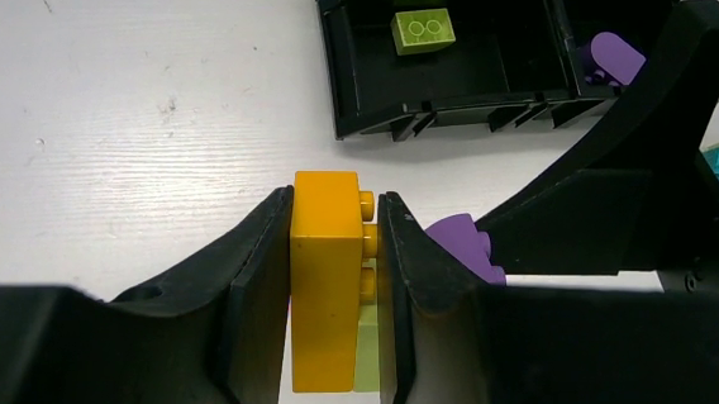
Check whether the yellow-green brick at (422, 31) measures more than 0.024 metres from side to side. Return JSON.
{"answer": true}
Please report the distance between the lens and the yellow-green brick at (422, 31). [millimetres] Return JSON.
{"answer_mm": 421}
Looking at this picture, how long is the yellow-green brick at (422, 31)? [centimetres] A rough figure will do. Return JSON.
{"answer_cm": 5}
